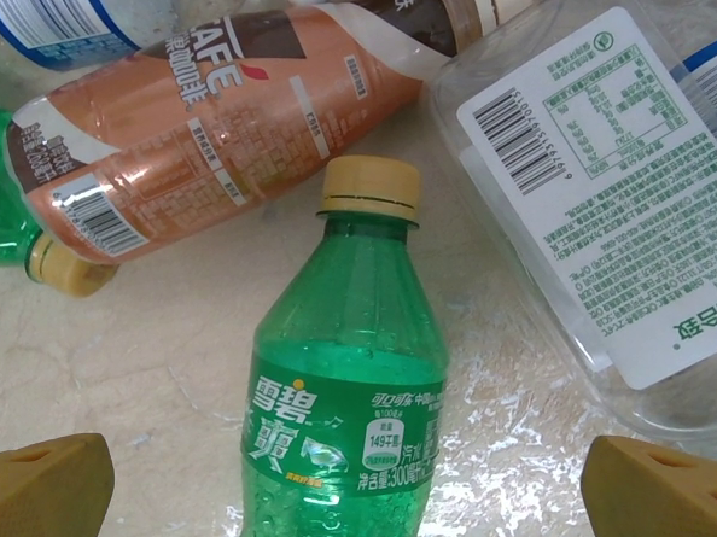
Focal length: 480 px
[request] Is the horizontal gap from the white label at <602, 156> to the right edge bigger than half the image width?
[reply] no
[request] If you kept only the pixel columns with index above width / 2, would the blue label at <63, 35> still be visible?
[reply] no
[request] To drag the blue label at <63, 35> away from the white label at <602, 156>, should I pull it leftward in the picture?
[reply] yes
